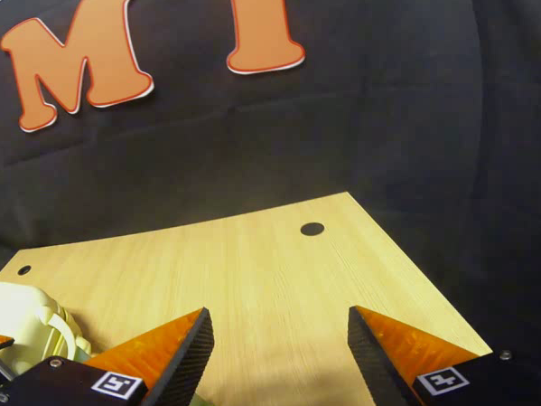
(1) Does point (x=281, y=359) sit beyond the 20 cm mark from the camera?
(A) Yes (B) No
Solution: A
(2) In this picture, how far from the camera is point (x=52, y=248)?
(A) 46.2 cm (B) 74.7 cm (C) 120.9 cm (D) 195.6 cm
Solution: B
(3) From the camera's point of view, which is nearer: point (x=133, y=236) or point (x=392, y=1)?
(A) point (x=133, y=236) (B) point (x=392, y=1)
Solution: B
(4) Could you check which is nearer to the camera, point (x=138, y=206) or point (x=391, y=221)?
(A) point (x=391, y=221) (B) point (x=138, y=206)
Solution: B
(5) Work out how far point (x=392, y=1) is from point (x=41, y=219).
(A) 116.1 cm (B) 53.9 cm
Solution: A
